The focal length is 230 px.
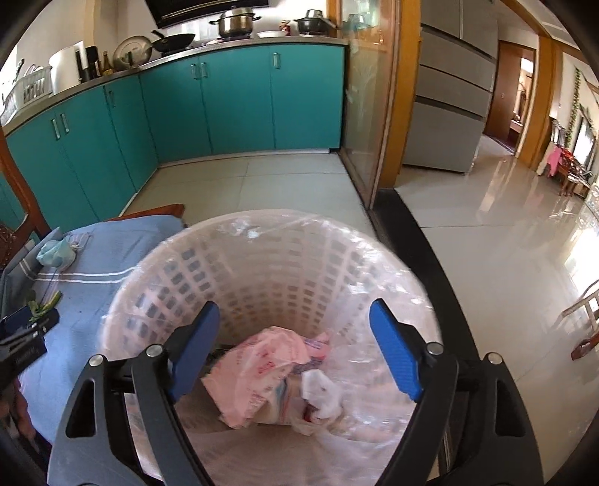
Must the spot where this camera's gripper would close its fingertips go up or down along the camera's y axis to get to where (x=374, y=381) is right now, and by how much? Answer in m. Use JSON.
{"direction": "down", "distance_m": 0.096}

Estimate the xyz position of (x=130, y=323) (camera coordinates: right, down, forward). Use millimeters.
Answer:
(-149, 73, 159)

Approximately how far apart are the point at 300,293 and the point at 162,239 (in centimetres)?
19.9

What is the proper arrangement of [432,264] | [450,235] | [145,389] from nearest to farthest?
[145,389] → [432,264] → [450,235]

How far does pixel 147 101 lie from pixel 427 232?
1.783 meters

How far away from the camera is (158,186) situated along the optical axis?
1232 millimetres

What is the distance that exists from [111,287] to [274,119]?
1.343m

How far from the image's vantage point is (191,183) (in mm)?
1231

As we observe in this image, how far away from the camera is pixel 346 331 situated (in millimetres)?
272

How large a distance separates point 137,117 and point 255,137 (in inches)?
31.53

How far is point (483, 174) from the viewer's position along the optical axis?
146.0 cm

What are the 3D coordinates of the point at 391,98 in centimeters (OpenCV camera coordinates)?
(33.8, -51.5, 65.5)

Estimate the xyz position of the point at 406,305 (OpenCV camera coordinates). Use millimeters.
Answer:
(93, 53, 174)

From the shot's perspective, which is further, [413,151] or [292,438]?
[413,151]

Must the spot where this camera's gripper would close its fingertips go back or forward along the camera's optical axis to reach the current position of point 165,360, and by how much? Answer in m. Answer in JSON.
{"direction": "back", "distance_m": 0.065}

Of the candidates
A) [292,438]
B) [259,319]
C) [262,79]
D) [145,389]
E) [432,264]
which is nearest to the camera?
[145,389]

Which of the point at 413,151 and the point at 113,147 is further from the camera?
the point at 413,151

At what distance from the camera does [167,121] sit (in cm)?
117.5

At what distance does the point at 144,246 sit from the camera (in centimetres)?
26.0

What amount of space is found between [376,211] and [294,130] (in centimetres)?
76.0

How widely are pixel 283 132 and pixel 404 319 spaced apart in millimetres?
1414

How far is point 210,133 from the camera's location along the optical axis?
1295mm

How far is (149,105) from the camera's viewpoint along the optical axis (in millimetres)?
1062

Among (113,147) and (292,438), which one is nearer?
(292,438)

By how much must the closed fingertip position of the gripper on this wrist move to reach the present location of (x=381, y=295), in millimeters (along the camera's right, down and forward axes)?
(81, 15, 79)

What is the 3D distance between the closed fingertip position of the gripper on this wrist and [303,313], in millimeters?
185

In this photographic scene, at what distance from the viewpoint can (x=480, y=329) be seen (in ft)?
1.935
